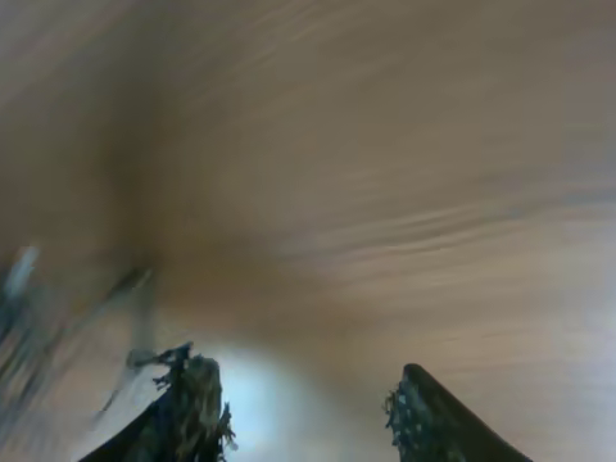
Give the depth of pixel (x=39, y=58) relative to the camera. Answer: Depth: 48.7 cm.
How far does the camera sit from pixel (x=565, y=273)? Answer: Depth: 27.2 cm.
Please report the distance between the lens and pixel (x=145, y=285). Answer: That's 49.1 cm.
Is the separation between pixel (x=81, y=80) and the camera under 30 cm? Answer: no
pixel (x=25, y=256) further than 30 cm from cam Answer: yes
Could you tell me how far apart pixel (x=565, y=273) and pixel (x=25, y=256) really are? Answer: Looks like 67.9 cm.
